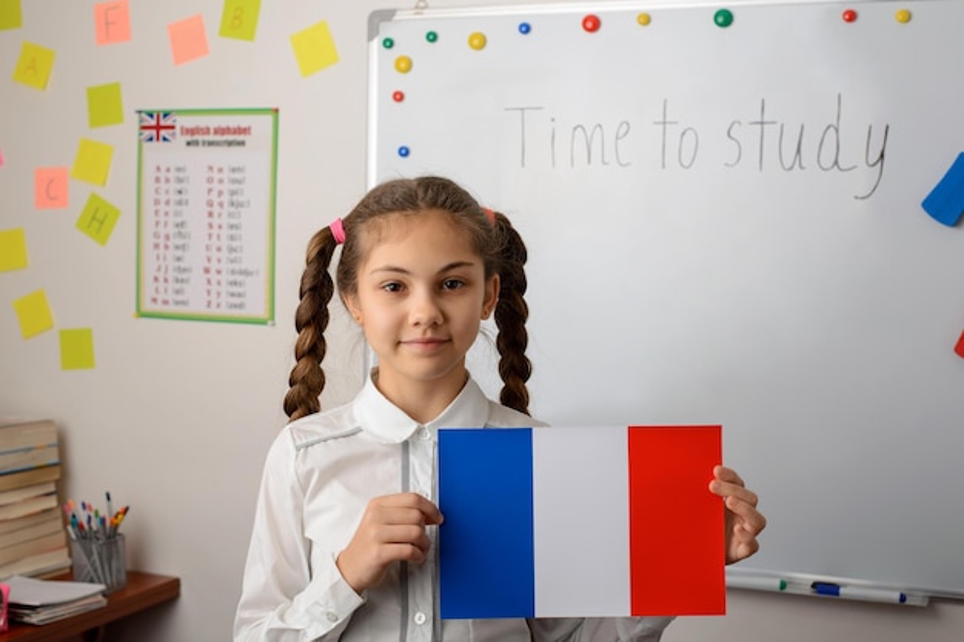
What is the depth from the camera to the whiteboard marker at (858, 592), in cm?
177.5
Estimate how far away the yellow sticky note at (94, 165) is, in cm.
235.0
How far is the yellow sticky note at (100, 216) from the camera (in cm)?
235.7
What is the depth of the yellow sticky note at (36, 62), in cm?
240.2
